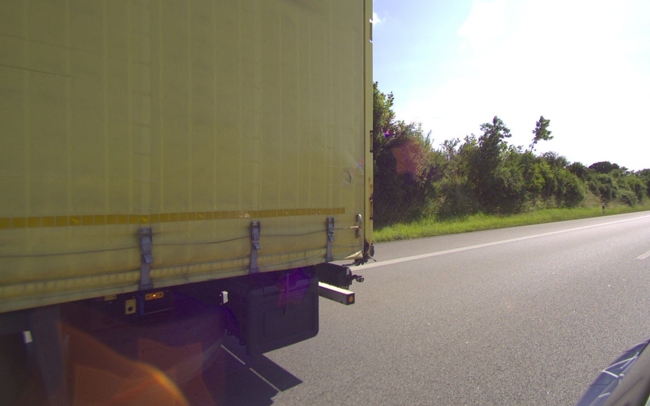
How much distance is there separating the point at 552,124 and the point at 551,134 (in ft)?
5.62

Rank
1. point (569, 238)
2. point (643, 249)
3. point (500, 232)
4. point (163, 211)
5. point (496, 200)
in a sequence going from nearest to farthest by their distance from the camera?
1. point (163, 211)
2. point (643, 249)
3. point (569, 238)
4. point (500, 232)
5. point (496, 200)

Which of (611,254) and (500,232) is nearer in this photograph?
(611,254)

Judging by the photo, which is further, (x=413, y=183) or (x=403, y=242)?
(x=413, y=183)

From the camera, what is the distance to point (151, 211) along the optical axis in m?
2.05

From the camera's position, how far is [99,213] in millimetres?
1842

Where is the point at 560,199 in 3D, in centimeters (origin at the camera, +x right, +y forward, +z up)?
(2270, 3422, 32)

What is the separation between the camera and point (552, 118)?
3246 cm

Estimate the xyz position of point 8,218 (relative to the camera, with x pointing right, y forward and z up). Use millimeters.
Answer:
(-1466, 1662, -70)

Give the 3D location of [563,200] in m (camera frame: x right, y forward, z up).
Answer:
(22.96, 34.12, 0.20)

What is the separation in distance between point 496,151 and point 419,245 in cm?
1838

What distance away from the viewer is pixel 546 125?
32.4 meters

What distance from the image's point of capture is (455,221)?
64.8ft

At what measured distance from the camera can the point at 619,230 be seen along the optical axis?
52.1 ft

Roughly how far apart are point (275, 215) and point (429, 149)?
1879 centimetres

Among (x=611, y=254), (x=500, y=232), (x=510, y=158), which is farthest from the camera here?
(x=510, y=158)

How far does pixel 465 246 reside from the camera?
10592mm

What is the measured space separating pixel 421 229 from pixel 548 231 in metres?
5.68

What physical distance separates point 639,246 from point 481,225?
22.5ft

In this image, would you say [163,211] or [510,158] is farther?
[510,158]

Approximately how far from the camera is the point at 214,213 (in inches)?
88.5

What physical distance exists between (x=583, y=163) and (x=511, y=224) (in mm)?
41660

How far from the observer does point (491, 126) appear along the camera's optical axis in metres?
25.8
